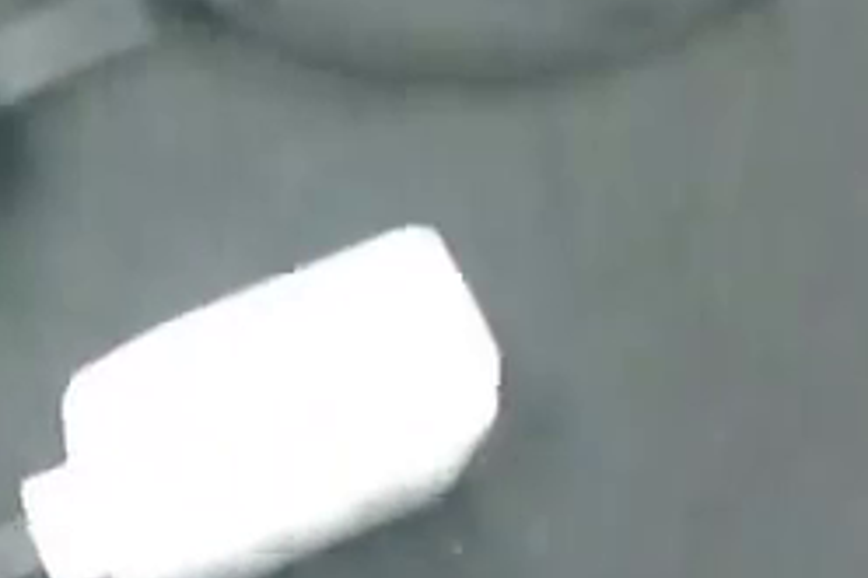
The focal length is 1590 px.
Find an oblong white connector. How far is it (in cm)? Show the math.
Pixel: (278, 418)
Edge pixels: (29, 528), (492, 330)
Size in the image = √((492 - 29)² + (528 - 330)²) = 504 px
True size ≈ 5.9 cm
Depth = focal length · true size / size in the image = 1590 · 5.9 / 504 = 18.6 cm
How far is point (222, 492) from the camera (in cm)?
18.0
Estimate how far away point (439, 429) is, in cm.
18.5
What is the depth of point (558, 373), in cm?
22.4
